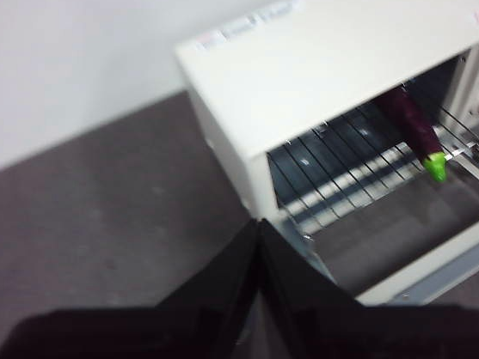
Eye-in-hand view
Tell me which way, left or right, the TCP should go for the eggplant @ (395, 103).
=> right
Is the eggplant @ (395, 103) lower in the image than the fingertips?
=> no
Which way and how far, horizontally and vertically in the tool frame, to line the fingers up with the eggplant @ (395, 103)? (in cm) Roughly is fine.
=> right by 17 cm; down by 4 cm
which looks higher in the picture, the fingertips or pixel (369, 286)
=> the fingertips
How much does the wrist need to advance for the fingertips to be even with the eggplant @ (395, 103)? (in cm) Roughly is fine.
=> 37 cm
